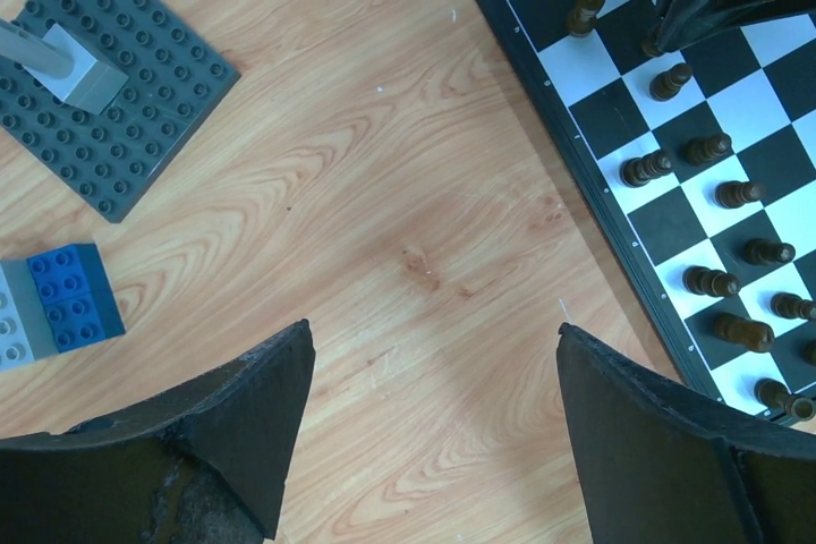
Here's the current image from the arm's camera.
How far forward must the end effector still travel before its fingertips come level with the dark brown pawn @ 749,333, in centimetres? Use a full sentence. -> The along-axis distance from the fingertips to the dark brown pawn @ 749,333 works out to 5.9 centimetres.
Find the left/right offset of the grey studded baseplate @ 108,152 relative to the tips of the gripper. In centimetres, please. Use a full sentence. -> The horizontal offset in the image from the tool tip to the grey studded baseplate @ 108,152 is 21.1 centimetres left.
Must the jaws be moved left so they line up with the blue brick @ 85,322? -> yes
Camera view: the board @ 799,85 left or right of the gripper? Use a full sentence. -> To center on the board @ 799,85, the arm must translate right.
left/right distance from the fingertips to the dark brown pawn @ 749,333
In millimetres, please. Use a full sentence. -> The sideways correction needed to align the end effector with the dark brown pawn @ 749,333 is 166 millimetres right.
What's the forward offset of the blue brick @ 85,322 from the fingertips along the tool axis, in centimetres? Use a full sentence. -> Measured along the approach axis, the fingertips are short of the blue brick @ 85,322 by 8.9 centimetres.
